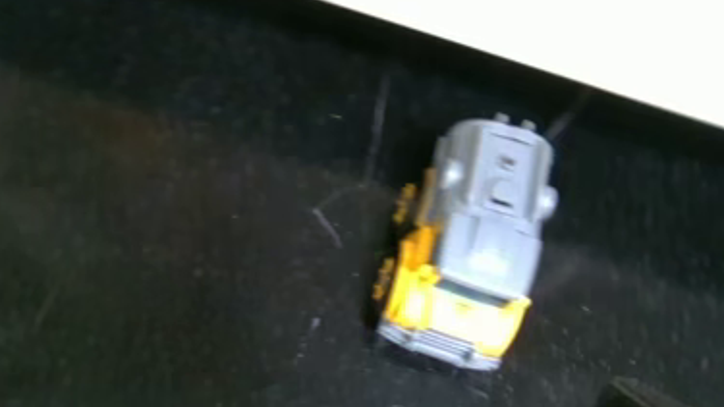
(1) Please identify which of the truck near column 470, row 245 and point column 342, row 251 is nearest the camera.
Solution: The truck near column 470, row 245 is in front.
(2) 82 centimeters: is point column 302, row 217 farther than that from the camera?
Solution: no
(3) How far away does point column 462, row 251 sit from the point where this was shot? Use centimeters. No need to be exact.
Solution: About 27 centimeters from the camera.
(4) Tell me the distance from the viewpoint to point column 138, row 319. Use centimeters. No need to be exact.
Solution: Around 29 centimeters.
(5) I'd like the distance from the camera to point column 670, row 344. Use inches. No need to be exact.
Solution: Around 14 inches.
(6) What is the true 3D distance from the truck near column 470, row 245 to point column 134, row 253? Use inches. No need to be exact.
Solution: Approximately 6 inches.
